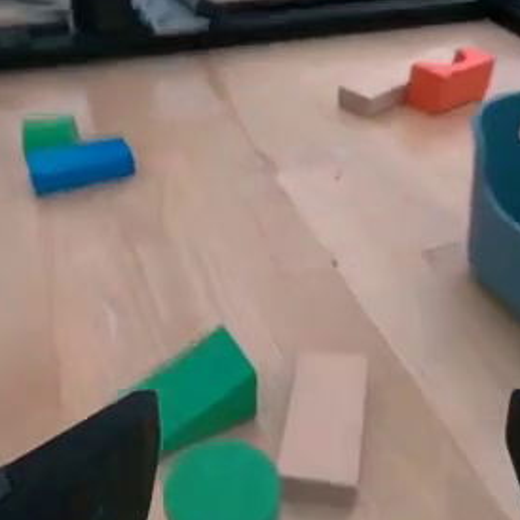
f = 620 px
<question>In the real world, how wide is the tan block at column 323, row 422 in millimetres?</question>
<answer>Roughly 28 mm.</answer>
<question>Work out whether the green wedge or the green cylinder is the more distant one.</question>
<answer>The green wedge.</answer>
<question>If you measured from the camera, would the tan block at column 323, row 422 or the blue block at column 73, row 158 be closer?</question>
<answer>The tan block.</answer>
